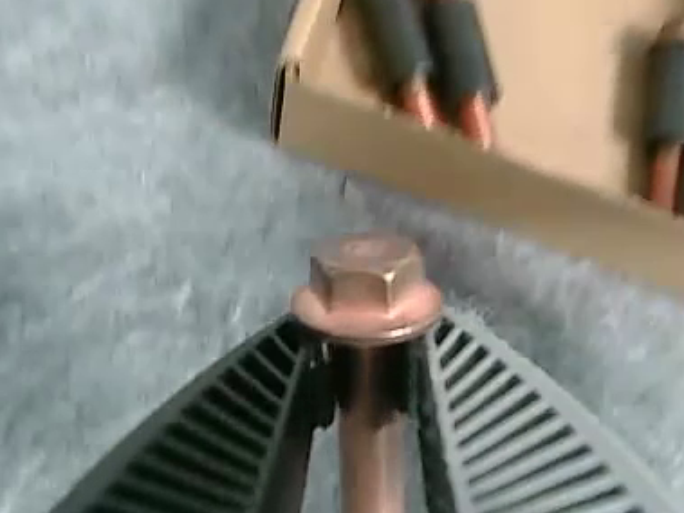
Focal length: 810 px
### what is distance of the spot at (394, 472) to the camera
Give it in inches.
5.0 in.

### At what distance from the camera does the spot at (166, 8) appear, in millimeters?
261 mm.

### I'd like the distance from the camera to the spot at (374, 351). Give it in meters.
0.117 m.

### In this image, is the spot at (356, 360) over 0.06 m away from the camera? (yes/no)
Yes.

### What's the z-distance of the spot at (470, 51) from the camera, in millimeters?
250 mm.

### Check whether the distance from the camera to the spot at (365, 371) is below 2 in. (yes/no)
No.

